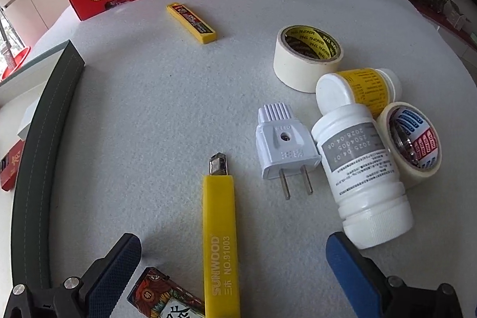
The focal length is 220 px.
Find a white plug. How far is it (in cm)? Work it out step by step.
Location: (285, 146)
Opposite edges: (258, 155), (315, 145)
Size in pixels = sqrt((315 - 258)**2 + (155 - 145)**2) = 58 px
True size ~ 3.2 cm
Depth = focal length * true size / size in pixels = 220 * 3.2 / 58 = 12.1 cm
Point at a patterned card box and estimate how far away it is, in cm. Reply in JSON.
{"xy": [180, 317], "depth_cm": 9.1}
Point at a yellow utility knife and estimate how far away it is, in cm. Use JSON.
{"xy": [221, 268], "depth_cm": 9.6}
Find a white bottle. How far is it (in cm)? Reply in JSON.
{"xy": [364, 178], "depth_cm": 8.7}
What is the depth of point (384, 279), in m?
0.065
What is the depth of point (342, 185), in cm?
9.5
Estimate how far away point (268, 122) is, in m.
0.120
